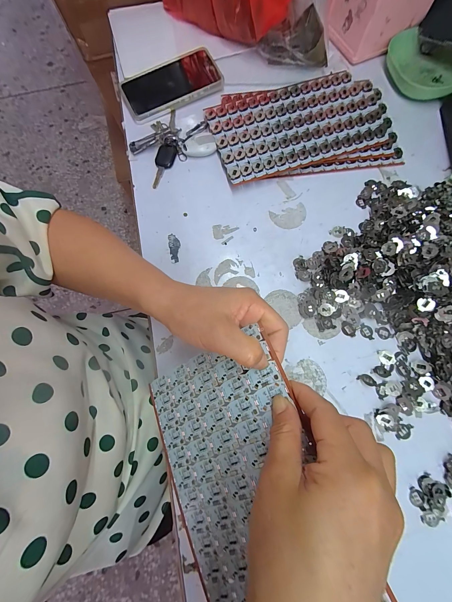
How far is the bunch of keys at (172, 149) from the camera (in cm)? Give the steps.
Edges: (152, 185), (216, 146)
Actual size ≈ 12.1 cm
Size in pixels = √((216 - 152)² + (185 - 146)²) = 75 px
Focal length ≈ 250 px
Distance = focal length · actual size / size in pixels = 250 · 12.1 / 75 = 40.3 cm
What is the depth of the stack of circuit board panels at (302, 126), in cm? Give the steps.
Edges: (208, 130), (387, 108)
Actual size ≈ 28.6 cm
Size in pixels = √((387 - 208)² + (130 - 108)²) = 180 px
Distance = focal length · actual size / size in pixels = 250 · 28.6 / 180 = 39.7 cm
